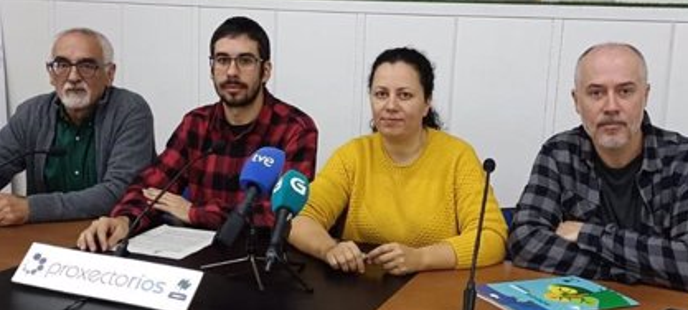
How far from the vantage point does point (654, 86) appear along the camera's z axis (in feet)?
9.30

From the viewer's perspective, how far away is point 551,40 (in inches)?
115

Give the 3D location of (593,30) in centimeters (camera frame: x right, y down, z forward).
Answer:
(89, -45, 287)

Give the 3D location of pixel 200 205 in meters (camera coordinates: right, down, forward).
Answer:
(-0.43, 0.15, 2.39)

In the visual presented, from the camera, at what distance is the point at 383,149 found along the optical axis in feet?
7.09

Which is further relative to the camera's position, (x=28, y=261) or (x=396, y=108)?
(x=396, y=108)

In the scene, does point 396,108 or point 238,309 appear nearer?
point 238,309

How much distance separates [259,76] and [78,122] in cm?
67

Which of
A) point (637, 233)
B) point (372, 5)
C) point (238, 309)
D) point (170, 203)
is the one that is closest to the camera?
point (238, 309)

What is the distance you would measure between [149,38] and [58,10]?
0.48m

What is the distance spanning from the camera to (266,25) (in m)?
3.30

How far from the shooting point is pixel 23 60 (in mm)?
3743

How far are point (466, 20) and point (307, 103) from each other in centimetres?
74

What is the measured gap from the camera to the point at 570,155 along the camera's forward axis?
2.02 meters

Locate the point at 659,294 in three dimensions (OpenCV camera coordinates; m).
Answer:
(0.67, 0.30, 1.69)

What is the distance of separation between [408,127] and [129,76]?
6.16 ft

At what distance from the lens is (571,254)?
1.82m

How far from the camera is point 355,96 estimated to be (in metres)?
3.22

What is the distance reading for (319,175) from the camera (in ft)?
7.13

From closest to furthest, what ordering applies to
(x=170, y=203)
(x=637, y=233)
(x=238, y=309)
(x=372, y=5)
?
(x=238, y=309) < (x=637, y=233) < (x=170, y=203) < (x=372, y=5)

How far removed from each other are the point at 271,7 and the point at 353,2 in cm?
35

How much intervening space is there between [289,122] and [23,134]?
35.9 inches

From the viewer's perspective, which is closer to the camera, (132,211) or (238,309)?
(238,309)
